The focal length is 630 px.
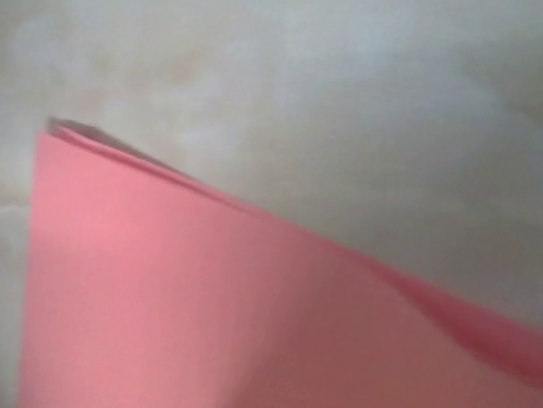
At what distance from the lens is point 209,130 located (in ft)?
0.297

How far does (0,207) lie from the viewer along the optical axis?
126 millimetres

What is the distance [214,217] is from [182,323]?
0.018m

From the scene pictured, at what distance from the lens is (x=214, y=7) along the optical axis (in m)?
0.089

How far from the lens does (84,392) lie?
4.40 inches

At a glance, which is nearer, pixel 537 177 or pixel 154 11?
pixel 537 177

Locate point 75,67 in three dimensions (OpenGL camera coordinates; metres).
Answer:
(-0.034, 0.024, -0.108)

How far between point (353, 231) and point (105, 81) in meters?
0.051

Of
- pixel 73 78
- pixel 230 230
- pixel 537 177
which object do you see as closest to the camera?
pixel 537 177

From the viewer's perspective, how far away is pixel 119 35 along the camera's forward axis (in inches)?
3.96

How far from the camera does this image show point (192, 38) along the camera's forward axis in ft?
0.300

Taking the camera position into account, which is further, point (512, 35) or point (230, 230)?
point (230, 230)

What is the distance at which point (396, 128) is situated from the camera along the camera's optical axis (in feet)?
0.243

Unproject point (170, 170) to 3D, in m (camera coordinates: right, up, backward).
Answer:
(-0.016, 0.005, -0.096)

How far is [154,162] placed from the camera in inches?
3.84

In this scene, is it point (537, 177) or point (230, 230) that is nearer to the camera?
point (537, 177)

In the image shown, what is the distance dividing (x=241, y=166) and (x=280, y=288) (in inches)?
0.70

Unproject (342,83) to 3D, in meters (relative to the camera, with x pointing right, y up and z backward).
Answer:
(0.008, 0.014, -0.078)

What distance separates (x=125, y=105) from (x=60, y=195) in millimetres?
24

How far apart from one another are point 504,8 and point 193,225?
0.048m

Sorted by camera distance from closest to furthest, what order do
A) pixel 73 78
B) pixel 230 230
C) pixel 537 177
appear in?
pixel 537 177, pixel 230 230, pixel 73 78

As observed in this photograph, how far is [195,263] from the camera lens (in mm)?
92

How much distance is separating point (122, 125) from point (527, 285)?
0.213 feet
